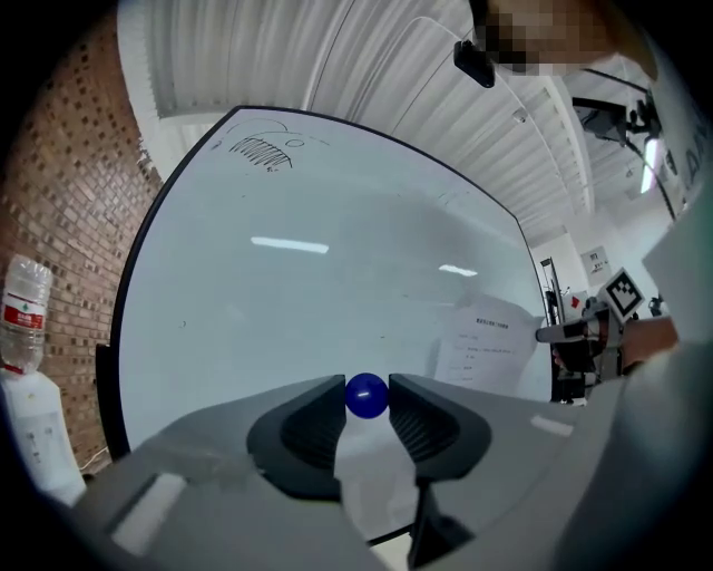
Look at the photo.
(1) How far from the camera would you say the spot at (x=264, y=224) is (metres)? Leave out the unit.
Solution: 0.194
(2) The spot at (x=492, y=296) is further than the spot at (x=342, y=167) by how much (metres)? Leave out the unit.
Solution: 0.062
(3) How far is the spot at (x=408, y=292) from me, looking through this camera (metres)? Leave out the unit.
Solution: 0.242
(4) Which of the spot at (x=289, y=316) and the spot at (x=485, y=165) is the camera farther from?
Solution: spot at (x=485, y=165)
